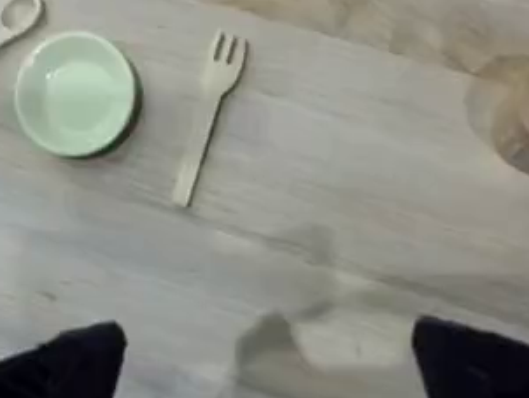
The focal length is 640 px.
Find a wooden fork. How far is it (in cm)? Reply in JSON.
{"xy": [230, 46], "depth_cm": 40.7}
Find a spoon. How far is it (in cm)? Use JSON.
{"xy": [20, 16], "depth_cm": 42.3}
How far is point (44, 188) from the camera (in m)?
0.422
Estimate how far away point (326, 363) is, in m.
0.402
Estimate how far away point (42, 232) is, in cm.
42.2
